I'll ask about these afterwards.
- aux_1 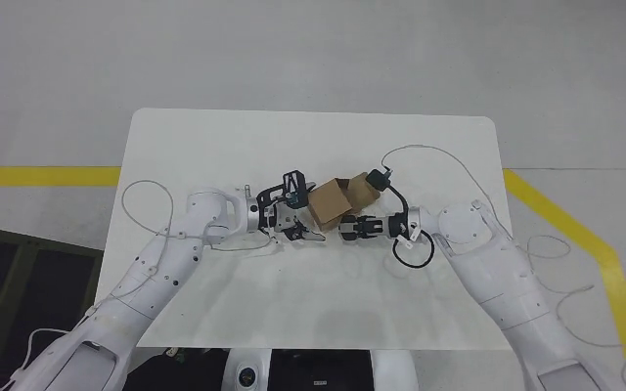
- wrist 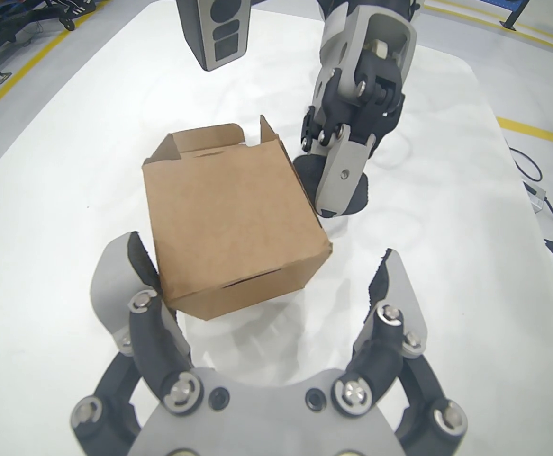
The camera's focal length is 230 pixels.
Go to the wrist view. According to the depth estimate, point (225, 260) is 10.1 centimetres from the camera.
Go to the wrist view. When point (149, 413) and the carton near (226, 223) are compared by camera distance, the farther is point (149, 413).
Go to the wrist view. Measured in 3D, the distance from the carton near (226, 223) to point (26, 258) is 19.7 centimetres.
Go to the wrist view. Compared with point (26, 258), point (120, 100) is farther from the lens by 9.8 centimetres.
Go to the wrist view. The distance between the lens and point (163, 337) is 6.8 centimetres.
